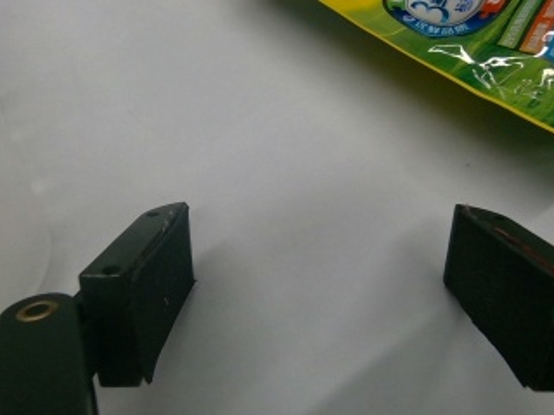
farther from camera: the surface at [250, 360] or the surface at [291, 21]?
the surface at [291, 21]
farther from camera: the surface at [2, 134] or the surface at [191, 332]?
the surface at [2, 134]
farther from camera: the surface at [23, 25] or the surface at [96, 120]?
the surface at [23, 25]
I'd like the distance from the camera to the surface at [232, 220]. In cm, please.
About 11.5 cm.
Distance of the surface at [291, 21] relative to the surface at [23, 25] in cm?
Around 11.4 cm.
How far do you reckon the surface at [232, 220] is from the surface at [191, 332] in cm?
About 3.4 cm, straight-line.
